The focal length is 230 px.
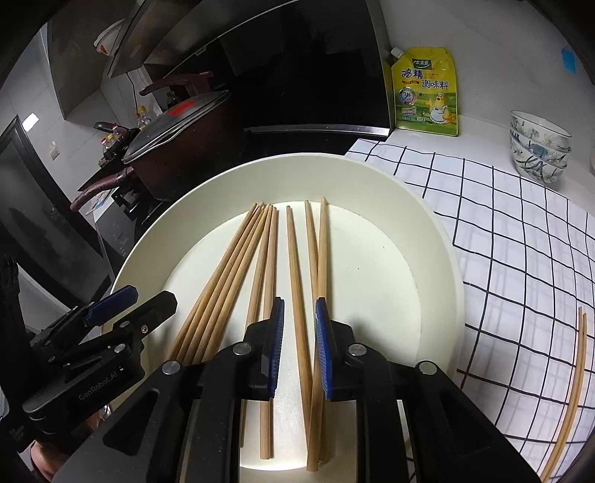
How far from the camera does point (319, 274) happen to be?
18.2 cm

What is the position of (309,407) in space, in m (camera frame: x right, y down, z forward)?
(0.007, 0.100, 0.123)

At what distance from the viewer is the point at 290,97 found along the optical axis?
0.409 meters

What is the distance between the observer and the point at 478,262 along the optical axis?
17.1 cm

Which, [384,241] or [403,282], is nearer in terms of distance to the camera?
[403,282]

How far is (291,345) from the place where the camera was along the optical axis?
15.8 centimetres

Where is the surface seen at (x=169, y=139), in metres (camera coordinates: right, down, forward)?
(-0.148, -0.131, 0.208)

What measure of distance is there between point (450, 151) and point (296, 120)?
332mm

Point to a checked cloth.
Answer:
[521, 241]

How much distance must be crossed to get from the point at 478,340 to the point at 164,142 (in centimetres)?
36.9

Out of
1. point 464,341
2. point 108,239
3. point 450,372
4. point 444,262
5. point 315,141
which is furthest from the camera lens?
point 108,239

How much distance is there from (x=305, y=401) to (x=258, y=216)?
7.44 inches

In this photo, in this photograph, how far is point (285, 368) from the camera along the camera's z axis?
5.84 inches

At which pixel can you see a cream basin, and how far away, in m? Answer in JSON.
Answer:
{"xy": [438, 238], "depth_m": 0.117}

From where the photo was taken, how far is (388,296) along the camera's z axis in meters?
0.159

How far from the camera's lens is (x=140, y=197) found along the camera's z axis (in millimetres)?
533

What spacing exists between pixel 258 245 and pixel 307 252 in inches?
2.07

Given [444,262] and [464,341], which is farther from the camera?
[464,341]

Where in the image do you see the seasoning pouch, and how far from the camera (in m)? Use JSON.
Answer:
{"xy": [425, 91], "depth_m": 0.285}

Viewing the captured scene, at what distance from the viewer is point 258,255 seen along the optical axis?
0.221m
